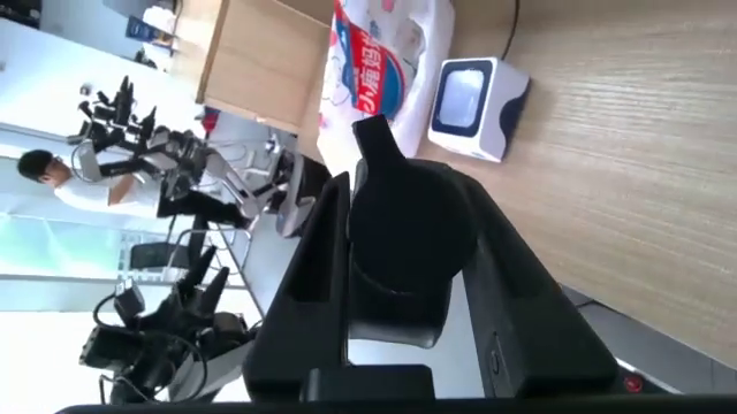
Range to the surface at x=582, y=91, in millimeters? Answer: 407 mm
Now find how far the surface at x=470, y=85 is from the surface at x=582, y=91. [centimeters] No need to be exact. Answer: 12 cm
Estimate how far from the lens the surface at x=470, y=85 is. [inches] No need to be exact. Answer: 18 in
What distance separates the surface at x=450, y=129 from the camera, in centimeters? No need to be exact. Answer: 47 cm
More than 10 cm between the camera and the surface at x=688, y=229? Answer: Yes
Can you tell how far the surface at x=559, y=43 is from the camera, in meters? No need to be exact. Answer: 0.44 m
